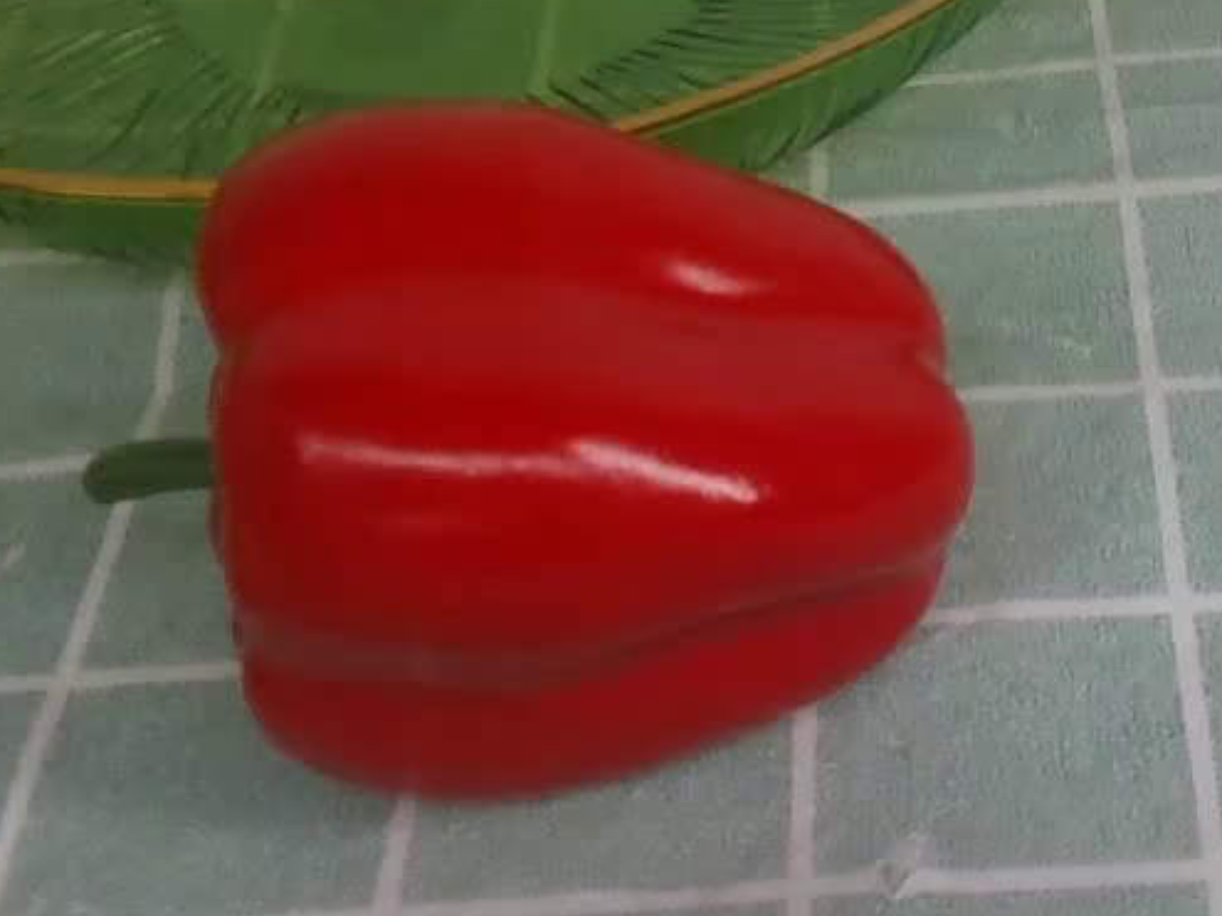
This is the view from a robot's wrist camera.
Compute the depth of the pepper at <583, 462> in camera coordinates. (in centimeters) 23.2
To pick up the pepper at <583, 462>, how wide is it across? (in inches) 3.3
